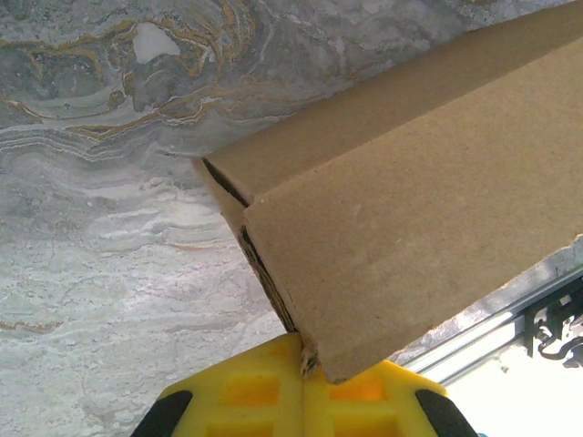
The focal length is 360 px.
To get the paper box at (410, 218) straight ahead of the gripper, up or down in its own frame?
For pointing at the paper box at (410, 218), the required vertical shift in the end effector's frame is up.
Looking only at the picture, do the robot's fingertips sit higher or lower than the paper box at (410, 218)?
In the picture, the robot's fingertips appear lower than the paper box at (410, 218).
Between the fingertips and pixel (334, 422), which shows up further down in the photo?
Pixel (334, 422) is further down in the photo.
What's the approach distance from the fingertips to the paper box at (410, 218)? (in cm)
Roughly 0.9 cm.
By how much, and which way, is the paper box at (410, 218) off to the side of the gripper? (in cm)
For the paper box at (410, 218): 2.6 cm to the right.
